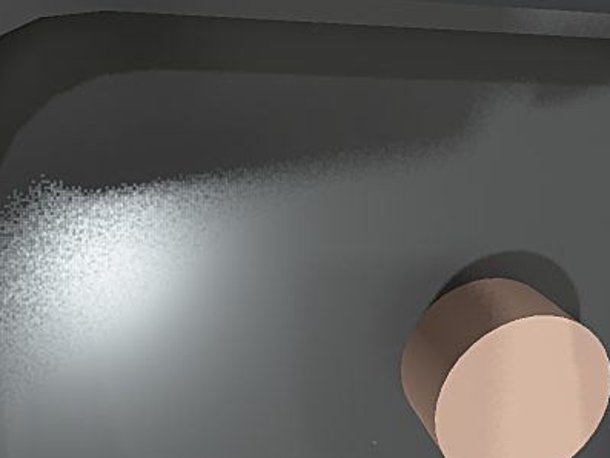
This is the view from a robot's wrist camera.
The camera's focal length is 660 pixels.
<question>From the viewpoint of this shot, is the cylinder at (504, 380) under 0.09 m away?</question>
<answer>no</answer>
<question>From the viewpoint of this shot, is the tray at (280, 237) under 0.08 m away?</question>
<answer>no</answer>
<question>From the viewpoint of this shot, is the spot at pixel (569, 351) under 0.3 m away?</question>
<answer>yes</answer>
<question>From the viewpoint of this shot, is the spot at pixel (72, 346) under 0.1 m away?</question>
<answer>no</answer>
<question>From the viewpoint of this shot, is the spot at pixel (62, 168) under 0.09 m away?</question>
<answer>no</answer>
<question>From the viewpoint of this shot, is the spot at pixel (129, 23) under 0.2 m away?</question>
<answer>yes</answer>
